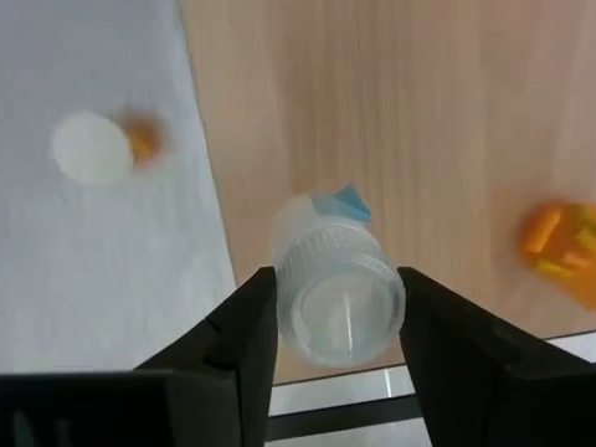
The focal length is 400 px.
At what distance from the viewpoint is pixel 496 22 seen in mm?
160

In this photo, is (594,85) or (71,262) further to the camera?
(71,262)

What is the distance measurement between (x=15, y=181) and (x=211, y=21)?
0.246 m

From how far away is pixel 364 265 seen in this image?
91mm

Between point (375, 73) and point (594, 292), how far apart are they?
0.113m

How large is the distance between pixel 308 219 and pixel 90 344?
0.307 m

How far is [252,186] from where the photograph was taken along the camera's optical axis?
172mm

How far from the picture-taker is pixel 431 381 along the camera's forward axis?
84 mm

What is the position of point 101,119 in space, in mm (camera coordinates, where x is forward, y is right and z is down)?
(242, -117, -62)

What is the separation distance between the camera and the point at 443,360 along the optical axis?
7.8 cm

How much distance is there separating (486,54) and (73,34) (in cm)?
28.1

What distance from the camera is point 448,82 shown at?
0.165m

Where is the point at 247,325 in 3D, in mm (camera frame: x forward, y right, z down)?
(72, -9, 18)

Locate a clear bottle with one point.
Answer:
(337, 296)

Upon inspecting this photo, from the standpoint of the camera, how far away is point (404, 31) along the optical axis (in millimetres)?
160

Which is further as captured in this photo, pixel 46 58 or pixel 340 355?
pixel 46 58

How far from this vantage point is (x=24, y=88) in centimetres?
29.9

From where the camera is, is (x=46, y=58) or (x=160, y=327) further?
(x=160, y=327)
